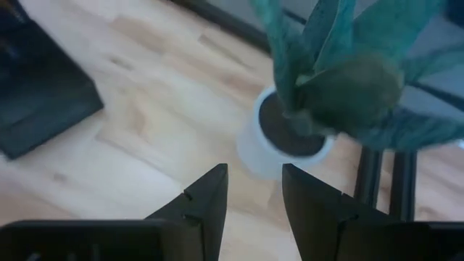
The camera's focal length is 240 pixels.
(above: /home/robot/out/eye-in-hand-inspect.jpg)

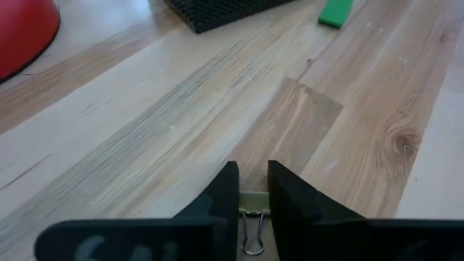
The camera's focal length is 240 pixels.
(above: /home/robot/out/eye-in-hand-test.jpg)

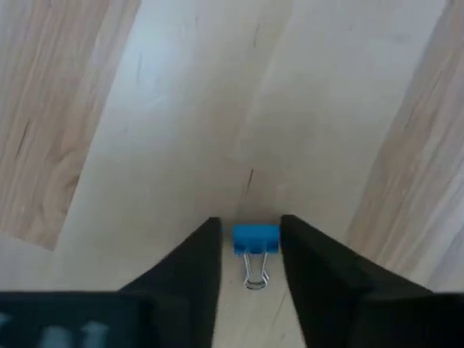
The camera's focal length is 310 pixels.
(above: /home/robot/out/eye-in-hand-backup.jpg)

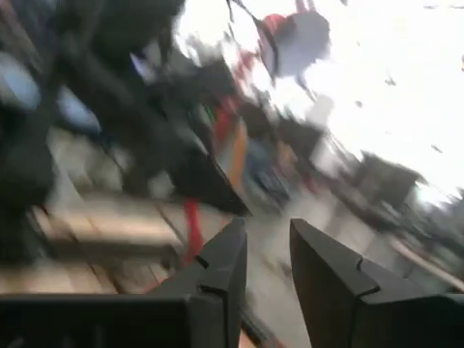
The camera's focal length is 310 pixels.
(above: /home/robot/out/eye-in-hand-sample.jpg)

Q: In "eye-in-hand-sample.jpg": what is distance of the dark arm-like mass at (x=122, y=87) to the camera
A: The camera is 25.0cm from the dark arm-like mass at (x=122, y=87).
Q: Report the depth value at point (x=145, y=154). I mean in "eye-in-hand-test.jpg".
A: It's about 10.9cm away.
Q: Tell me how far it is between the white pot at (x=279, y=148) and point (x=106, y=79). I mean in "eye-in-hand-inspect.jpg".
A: roughly 23.3cm
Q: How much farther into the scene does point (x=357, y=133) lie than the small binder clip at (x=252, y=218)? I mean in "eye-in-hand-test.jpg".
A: Point (x=357, y=133) is farther by 2.6cm.
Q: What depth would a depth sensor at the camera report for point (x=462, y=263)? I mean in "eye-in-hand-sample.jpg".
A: It's about 246.6cm away.
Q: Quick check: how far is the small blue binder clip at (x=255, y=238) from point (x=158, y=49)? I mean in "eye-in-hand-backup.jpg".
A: approx 6.3cm
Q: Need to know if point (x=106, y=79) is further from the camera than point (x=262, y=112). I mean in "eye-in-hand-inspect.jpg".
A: Yes.
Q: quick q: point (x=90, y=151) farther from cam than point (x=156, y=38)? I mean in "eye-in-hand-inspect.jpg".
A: No.
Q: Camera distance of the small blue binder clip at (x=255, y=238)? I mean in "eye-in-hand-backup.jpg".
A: Estimated at 9.6cm.
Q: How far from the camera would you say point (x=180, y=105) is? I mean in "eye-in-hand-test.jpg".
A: 12.5cm or so.
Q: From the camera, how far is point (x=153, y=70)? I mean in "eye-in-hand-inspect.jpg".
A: That's 32.1cm.
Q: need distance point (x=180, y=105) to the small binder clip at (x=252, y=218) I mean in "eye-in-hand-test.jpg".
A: Approximately 6.8cm.
